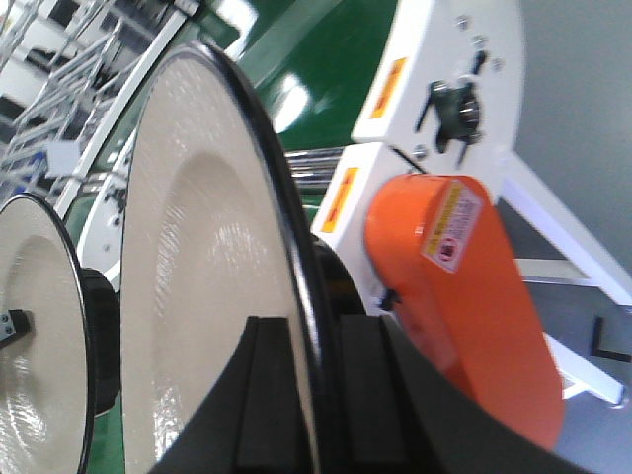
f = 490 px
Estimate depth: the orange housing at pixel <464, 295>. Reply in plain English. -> I'd say 18.3 in.
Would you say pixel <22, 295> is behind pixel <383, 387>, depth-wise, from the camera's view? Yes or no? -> Yes.
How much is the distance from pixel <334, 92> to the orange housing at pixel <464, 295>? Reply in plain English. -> Roughly 18.3 in.
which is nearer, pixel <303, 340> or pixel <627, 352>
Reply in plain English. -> Pixel <303, 340> is nearer the lens.
